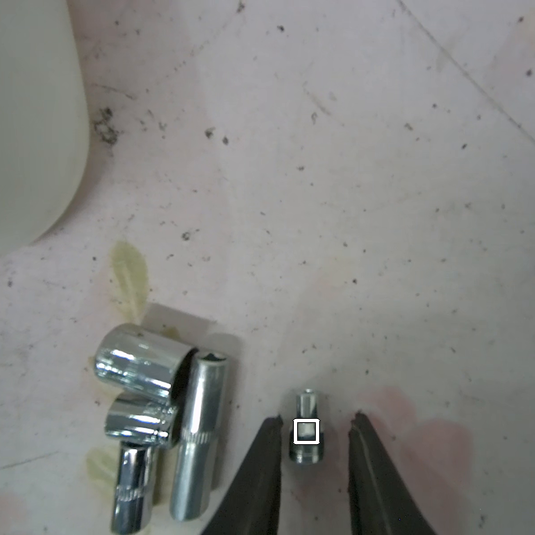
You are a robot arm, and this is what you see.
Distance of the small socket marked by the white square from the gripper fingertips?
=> 0.1 in.
